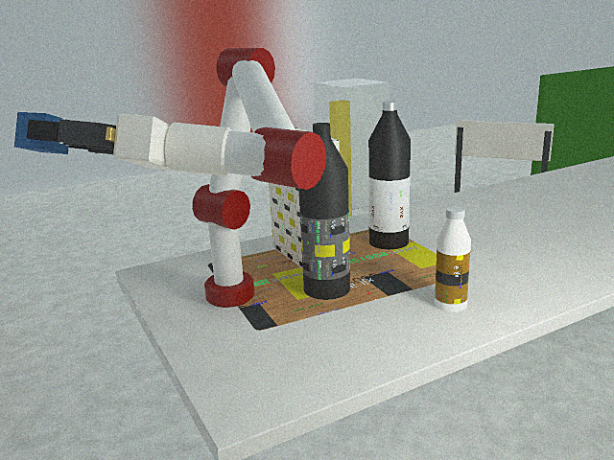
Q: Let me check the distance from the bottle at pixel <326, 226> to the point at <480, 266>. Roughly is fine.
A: Around 36 cm.
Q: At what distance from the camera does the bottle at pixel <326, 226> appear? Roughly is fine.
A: Maybe 98 cm.
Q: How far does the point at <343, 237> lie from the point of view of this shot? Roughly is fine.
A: The point at <343, 237> sits about 100 cm away.
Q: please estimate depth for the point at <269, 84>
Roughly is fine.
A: 86 cm.
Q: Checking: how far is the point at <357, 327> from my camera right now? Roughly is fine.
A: The camera is 94 cm from the point at <357, 327>.
